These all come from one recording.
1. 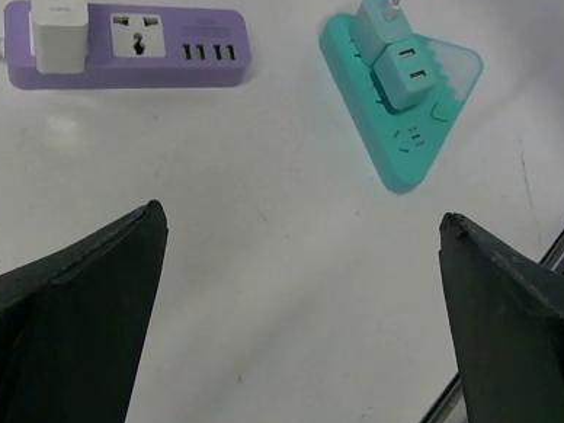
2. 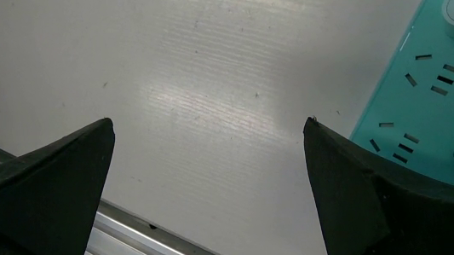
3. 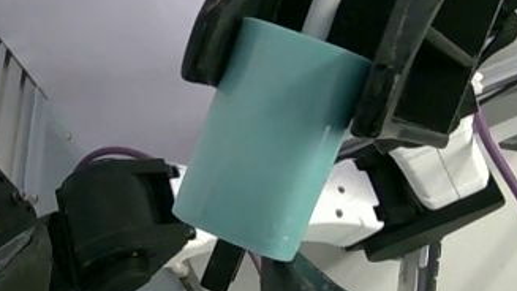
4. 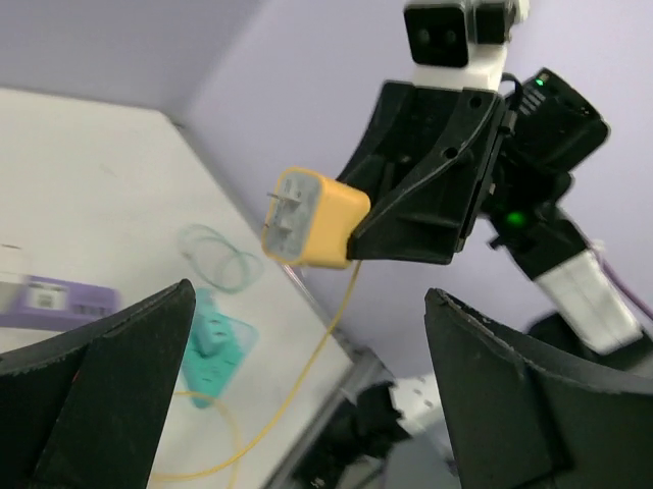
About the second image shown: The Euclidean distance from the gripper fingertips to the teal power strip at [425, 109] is 5 inches.
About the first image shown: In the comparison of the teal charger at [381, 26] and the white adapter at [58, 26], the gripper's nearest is the white adapter.
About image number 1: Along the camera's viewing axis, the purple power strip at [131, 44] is 15 inches out.
